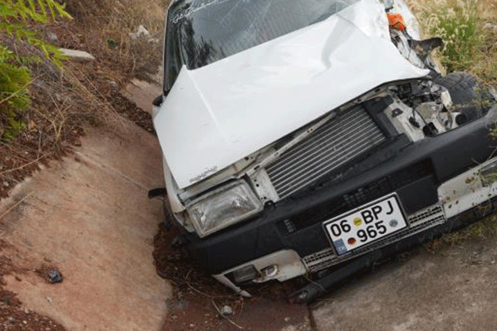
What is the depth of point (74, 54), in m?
6.96
